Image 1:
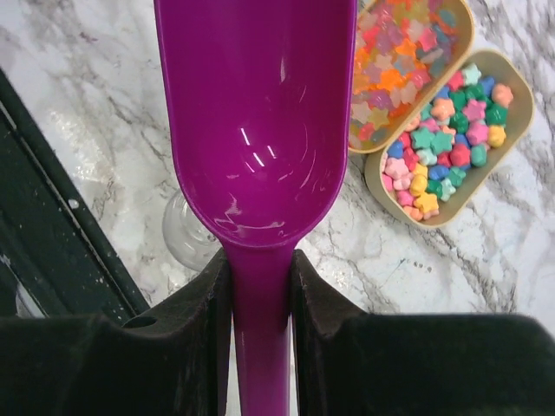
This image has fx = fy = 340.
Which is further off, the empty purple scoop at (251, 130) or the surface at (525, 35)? surface at (525, 35)
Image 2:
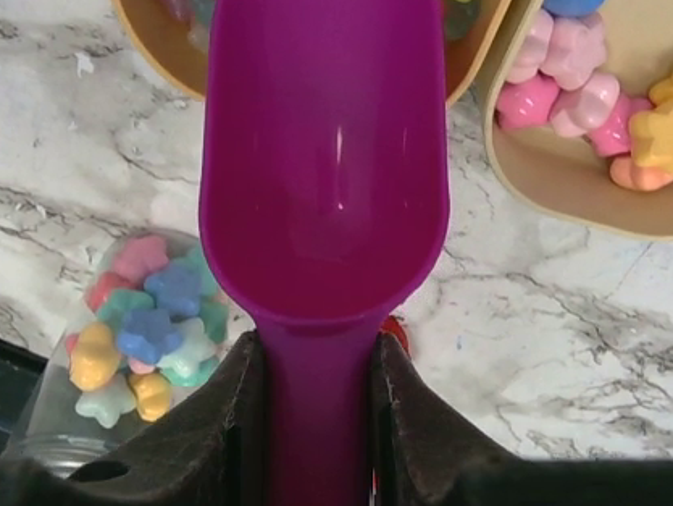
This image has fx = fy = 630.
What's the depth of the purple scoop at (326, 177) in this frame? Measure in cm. 15.9
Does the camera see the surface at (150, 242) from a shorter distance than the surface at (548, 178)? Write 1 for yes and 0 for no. 0
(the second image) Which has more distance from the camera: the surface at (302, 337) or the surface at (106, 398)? surface at (106, 398)
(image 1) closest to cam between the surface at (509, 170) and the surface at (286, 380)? surface at (286, 380)
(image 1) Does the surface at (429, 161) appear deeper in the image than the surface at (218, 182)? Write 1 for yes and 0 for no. 1
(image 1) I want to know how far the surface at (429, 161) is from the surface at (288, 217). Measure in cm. 28.6
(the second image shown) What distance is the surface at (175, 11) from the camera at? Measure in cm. 18.4
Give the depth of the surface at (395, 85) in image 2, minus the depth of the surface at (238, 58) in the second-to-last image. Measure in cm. 5.2
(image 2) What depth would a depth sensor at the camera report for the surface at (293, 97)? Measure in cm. 16.4
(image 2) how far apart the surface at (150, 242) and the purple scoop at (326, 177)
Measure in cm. 13.7
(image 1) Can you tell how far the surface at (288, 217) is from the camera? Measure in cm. 11.6
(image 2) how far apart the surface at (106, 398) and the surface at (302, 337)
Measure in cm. 13.1
